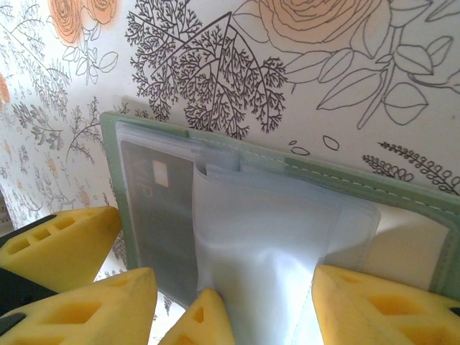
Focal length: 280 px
To slip past the sage-green soft card holder at (417, 212) without contact, should the gripper travel along the left or right part of the frame?
=> Left.
Starting at the middle of the photo, does the path to the sage-green soft card holder at (417, 212) head towards or away from the right border?
=> Towards.
If the thin leaf at (358, 85) were knocked straight sideways toward the closer of the photo's left and right edges, which edge would it head for, right or left?
=> Right.
